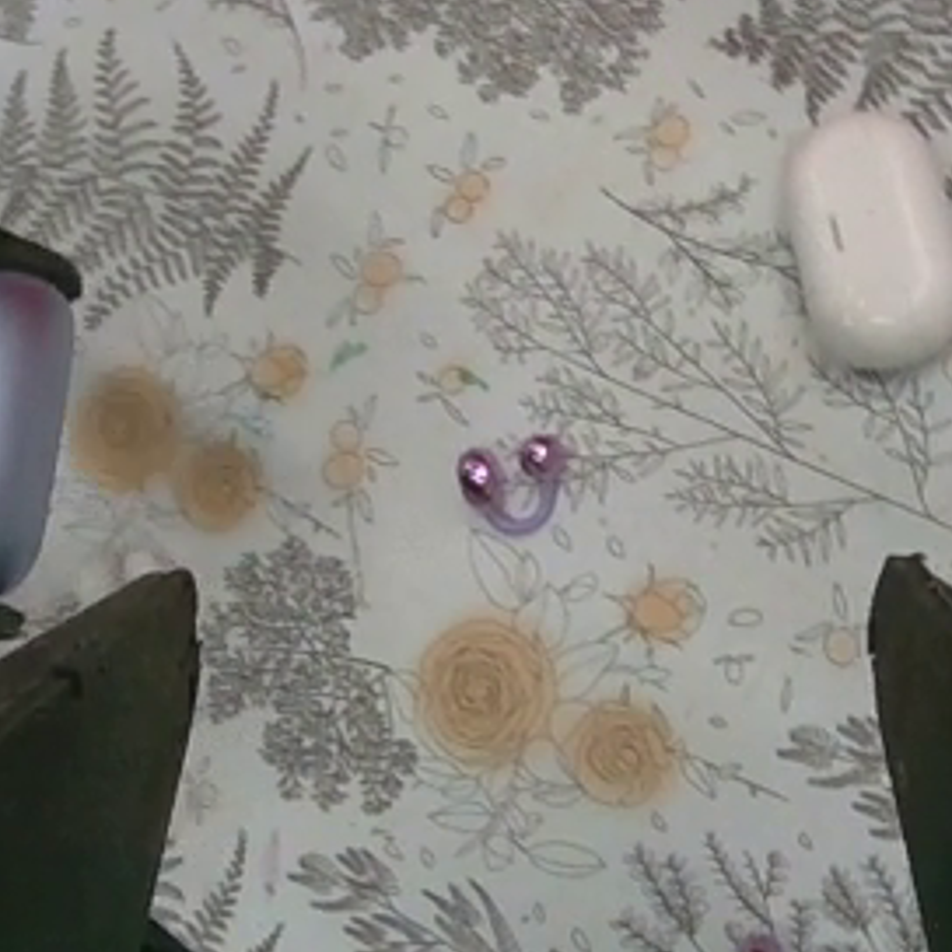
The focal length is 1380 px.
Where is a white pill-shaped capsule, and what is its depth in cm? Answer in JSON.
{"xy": [869, 211], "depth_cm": 34.0}
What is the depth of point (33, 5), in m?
0.481
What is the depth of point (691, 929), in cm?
34.6
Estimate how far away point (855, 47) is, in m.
0.376
